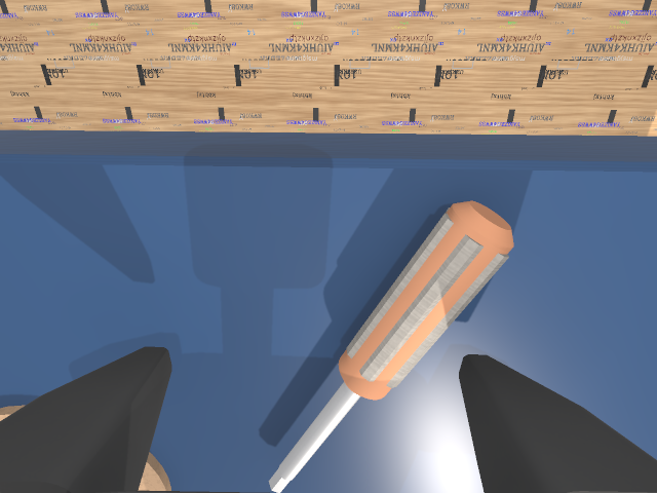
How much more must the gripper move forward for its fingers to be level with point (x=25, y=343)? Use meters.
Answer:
About 0.017 meters.
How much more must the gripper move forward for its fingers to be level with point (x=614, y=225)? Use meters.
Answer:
About 0.010 meters.
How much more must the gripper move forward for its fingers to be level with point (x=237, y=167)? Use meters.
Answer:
About 0.016 meters.
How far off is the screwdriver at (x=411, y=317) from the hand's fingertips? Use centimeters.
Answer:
The gap is 3.5 centimeters.
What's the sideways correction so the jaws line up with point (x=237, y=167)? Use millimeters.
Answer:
Best guess: 20 millimeters left.
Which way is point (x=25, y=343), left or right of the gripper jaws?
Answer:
Hmm, left.
